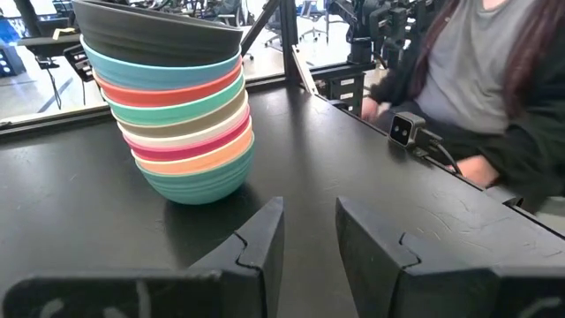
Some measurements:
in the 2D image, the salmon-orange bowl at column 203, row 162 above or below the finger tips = above
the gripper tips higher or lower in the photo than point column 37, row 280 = higher
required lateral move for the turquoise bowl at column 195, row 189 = left
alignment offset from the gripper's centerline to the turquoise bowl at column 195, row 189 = 0.115 m left, 0.089 m down
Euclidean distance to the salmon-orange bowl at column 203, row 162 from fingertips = 0.230 m
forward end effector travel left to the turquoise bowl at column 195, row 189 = 0.207 m
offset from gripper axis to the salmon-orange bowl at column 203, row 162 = 0.101 m left, 0.053 m down
